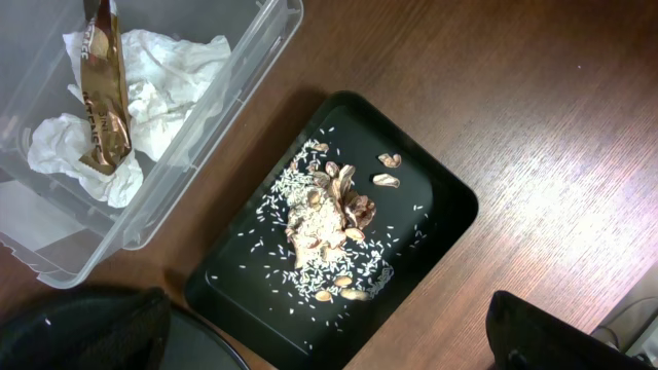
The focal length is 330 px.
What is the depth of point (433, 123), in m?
0.35
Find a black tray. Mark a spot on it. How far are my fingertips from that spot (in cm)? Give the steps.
Where the fingertips would meet: pixel (325, 306), depth ≈ 9.5 cm
Black tray: pixel (229, 294), depth ≈ 37.7 cm
Forward = object depth − fingertip depth = 37.7 − 9.5 = 28.2 cm
Right of the fingertips ≈ -10.9 cm
Down from the fingertips ≈ 9.0 cm
Total distance = √(forward² + right² + down²) = √(28.2² + (-10.9)² + 9.0²) = 31.5 cm
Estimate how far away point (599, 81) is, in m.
0.35
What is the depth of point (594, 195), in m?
0.37
